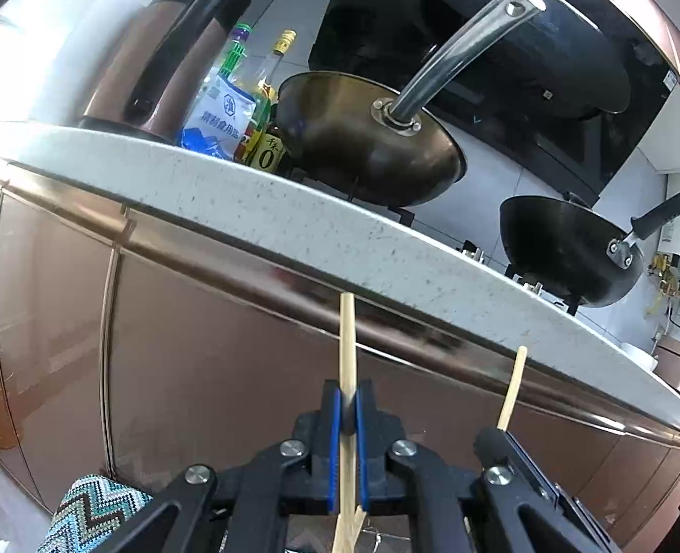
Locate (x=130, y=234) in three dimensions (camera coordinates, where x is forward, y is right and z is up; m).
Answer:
(0.189, -0.157, 0.035)

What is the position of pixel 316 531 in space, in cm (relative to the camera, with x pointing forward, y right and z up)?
(23.4, -2.7, -25.9)

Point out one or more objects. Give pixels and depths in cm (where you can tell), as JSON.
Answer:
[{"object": "long steel handle", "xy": [463, 54], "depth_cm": 20.2}, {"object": "glossy black range hood", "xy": [528, 46]}]

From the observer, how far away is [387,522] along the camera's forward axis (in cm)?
22.0

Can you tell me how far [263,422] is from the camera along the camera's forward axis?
208mm

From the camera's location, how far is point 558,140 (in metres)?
0.609

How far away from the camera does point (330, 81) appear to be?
330 mm

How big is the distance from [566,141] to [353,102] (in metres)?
0.663

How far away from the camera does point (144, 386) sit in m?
0.207

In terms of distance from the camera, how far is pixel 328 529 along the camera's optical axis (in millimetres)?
233

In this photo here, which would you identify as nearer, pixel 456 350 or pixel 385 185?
pixel 456 350

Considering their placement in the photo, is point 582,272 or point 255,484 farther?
point 582,272

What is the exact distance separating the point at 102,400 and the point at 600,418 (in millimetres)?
509

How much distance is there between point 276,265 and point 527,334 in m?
0.182

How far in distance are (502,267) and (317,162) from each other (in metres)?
0.609

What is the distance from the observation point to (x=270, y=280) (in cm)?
19.2

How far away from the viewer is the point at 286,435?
21.0 centimetres

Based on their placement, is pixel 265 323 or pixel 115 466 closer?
pixel 265 323
